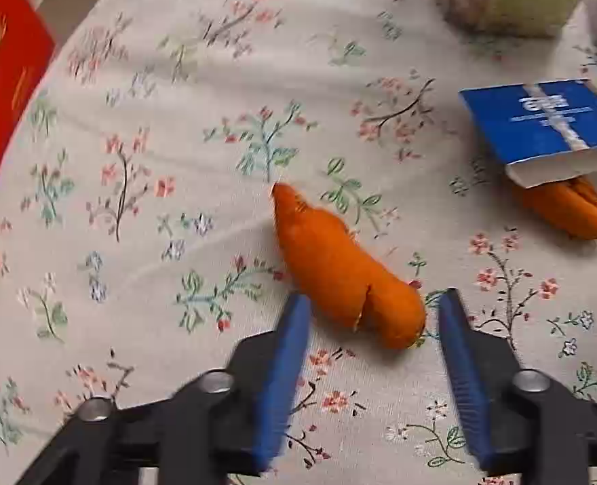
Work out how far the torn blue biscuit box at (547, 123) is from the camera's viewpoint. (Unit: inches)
About 6.8 inches from the camera.
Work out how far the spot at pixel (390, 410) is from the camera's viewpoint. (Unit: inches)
About 6.9 inches from the camera.
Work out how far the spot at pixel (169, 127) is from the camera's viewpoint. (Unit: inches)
About 8.4 inches from the camera.
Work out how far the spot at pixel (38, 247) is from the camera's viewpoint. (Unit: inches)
About 7.8 inches from the camera.
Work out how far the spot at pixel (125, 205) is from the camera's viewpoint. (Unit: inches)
About 8.0 inches from the camera.
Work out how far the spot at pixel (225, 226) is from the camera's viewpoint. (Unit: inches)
About 7.8 inches from the camera.
